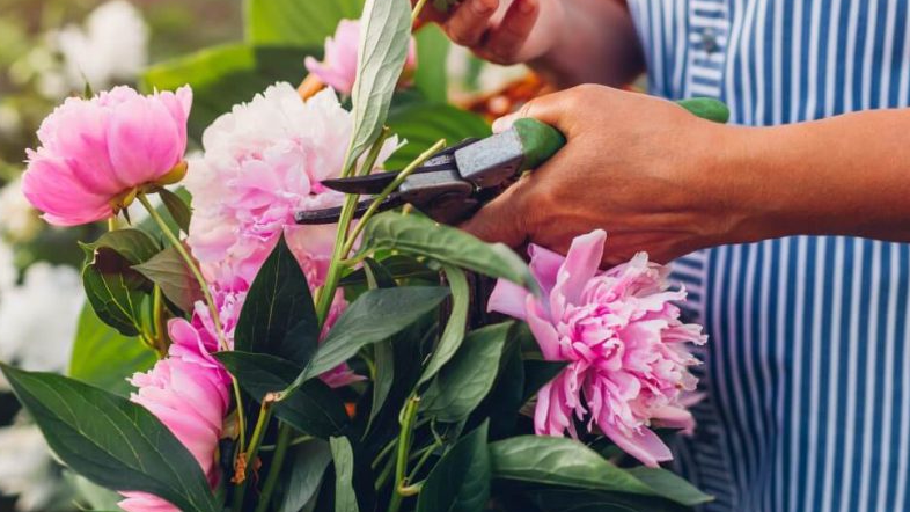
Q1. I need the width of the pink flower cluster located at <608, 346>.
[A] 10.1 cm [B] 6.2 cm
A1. A

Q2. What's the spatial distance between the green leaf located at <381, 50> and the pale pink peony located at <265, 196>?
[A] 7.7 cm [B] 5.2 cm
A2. A

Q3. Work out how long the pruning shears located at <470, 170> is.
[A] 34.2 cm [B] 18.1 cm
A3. B

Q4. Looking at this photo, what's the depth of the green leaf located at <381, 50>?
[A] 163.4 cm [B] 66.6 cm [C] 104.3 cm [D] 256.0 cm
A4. B

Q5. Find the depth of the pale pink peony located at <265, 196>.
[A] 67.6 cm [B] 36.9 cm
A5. A

